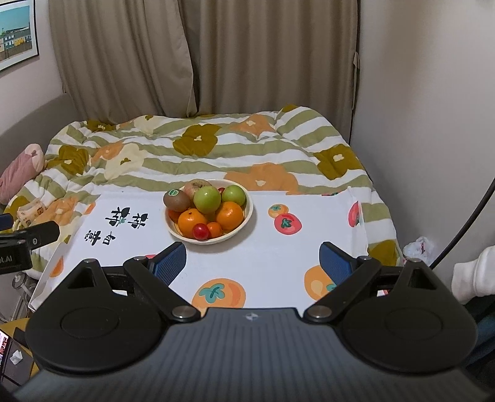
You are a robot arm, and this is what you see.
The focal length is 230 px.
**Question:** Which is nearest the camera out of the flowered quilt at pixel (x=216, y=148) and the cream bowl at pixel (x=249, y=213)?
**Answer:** The cream bowl is closer to the camera.

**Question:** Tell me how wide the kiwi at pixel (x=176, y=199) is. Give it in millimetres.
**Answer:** Around 57 mm, I'd say.

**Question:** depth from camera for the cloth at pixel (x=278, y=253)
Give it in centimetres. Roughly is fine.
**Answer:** Its depth is about 44 cm.

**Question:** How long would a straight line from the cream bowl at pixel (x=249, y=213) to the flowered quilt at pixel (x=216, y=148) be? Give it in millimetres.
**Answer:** Estimated: 656 mm.

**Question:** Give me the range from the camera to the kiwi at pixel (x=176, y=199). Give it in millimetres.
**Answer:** Maybe 458 mm.

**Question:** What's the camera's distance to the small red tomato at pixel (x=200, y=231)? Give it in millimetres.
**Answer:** It's roughly 421 mm from the lens.

